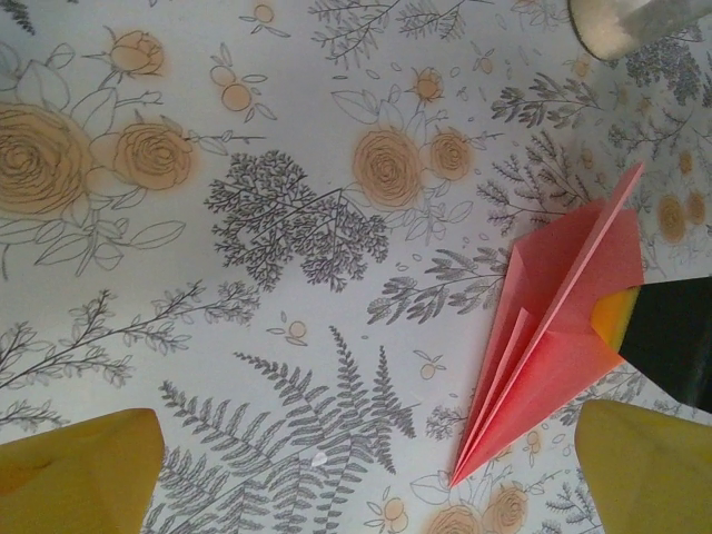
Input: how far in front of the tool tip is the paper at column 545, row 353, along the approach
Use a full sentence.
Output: Along the gripper's pointing direction, the paper at column 545, row 353 lies ahead of the fingertips by 5.1 in.
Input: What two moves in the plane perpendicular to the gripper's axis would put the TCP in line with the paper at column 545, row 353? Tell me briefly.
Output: Go 4.0 in to the right and 3.1 in down.
